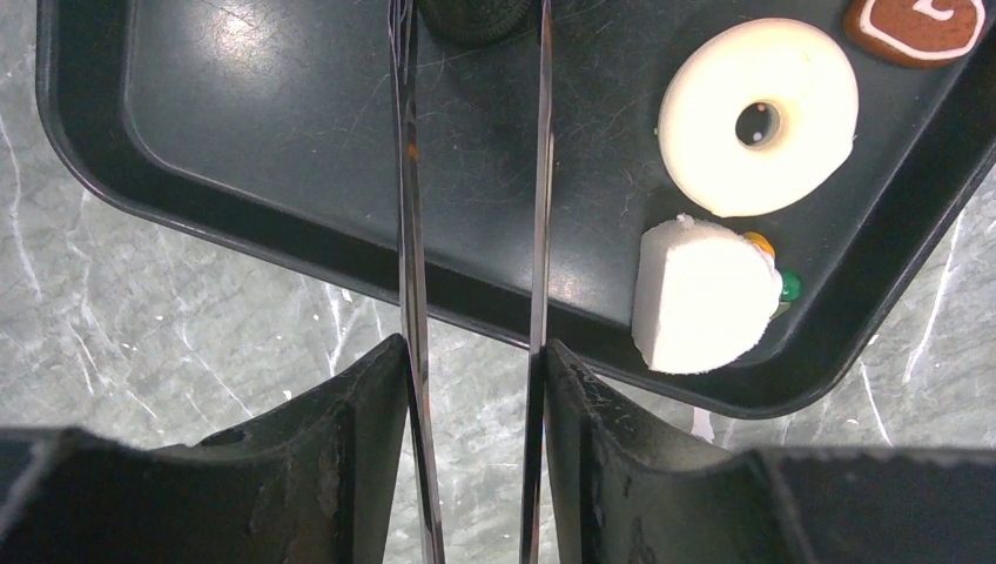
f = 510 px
Query: If this photo were flipped top-to-bottom, on which side would the orange cookie at pixel (917,32) appear, right or left?
Result: right
Query: Suppose the lens faces north horizontally: is the black tray at pixel (216,102) more to the west or east of the image centre?
Result: west
